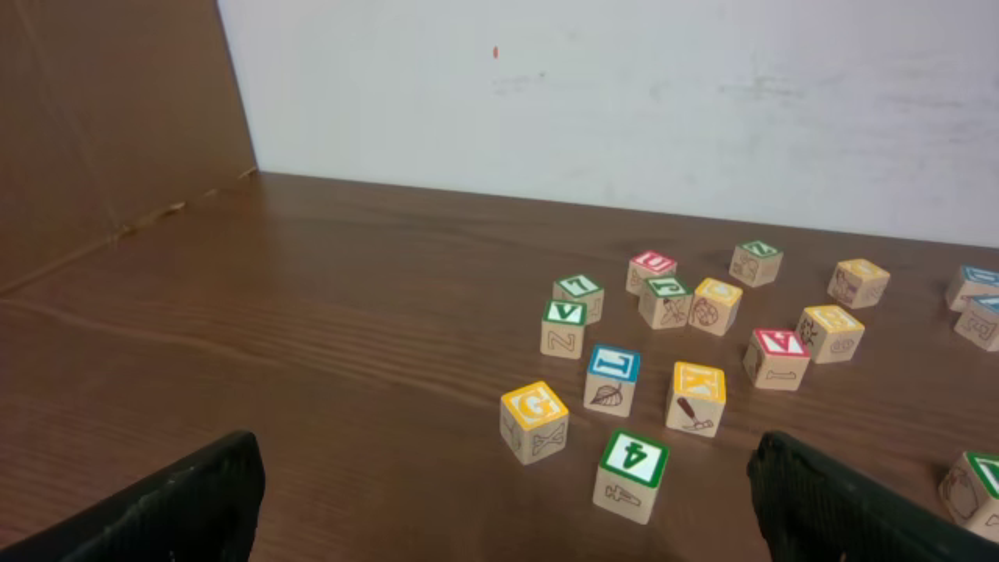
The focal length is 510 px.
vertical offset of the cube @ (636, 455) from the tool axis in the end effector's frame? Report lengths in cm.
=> down 12.4 cm
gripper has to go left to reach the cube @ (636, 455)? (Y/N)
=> N
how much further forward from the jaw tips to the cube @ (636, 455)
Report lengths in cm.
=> approx. 12.6 cm
